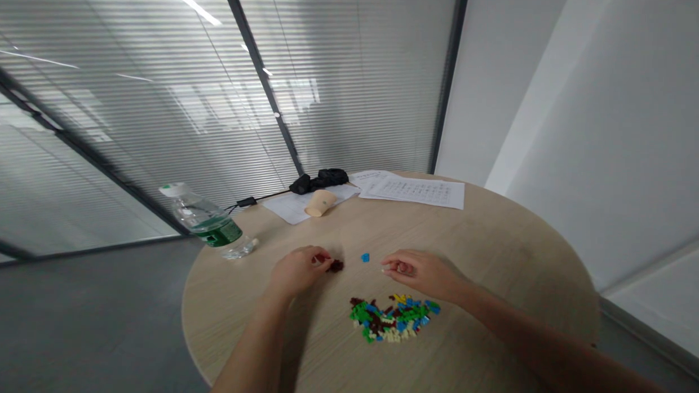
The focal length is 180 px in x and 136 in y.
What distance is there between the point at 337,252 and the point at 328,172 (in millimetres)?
418

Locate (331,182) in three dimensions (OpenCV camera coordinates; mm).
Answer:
(-66, -70, 697)

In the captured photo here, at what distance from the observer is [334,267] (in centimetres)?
35.7

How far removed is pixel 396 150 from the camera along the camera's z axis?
154.3 centimetres

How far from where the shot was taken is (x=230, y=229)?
368 mm

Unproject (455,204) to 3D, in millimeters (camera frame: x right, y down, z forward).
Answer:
(319, 33, 515)

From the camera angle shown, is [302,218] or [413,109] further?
[413,109]

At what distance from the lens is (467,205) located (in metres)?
0.504

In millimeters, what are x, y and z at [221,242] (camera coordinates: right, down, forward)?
(-242, 117, 365)

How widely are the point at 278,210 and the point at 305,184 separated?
156 mm

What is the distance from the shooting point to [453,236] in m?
0.396

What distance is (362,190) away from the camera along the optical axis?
65.1 cm

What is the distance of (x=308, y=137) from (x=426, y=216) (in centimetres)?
216.6

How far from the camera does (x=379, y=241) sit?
410 millimetres

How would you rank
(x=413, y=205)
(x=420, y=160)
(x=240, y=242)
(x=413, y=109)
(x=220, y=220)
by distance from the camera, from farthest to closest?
(x=420, y=160), (x=413, y=109), (x=413, y=205), (x=240, y=242), (x=220, y=220)

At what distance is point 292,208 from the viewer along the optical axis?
1.943 ft

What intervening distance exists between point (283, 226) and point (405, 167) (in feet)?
4.102

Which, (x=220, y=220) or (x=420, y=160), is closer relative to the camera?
(x=220, y=220)

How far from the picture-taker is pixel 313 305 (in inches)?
11.43

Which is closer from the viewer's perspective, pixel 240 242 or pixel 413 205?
pixel 240 242

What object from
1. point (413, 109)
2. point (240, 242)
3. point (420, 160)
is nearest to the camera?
point (240, 242)

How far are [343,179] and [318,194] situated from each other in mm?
201

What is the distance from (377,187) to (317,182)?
23.0 cm
